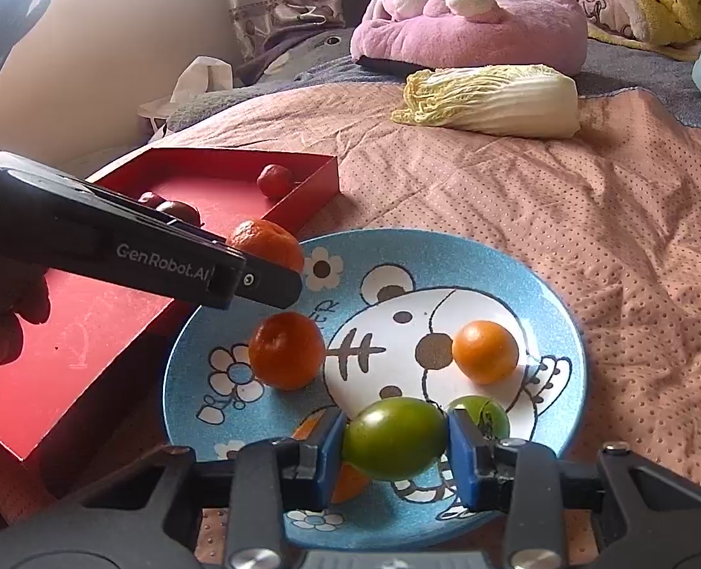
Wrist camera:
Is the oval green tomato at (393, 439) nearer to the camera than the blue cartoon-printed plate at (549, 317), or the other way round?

oval green tomato

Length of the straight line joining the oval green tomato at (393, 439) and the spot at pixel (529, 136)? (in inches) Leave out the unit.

16.0

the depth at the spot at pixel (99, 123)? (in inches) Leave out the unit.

50.3

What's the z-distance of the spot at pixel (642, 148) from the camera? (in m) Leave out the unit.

0.371

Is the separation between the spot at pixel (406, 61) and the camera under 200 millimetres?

no

